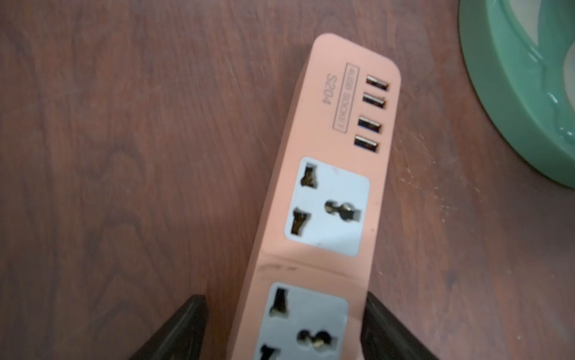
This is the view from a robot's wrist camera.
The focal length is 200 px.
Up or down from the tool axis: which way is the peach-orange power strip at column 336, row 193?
Up
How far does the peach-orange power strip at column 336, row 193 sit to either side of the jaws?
Right: 22 mm
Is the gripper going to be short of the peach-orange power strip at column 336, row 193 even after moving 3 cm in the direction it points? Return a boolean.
False
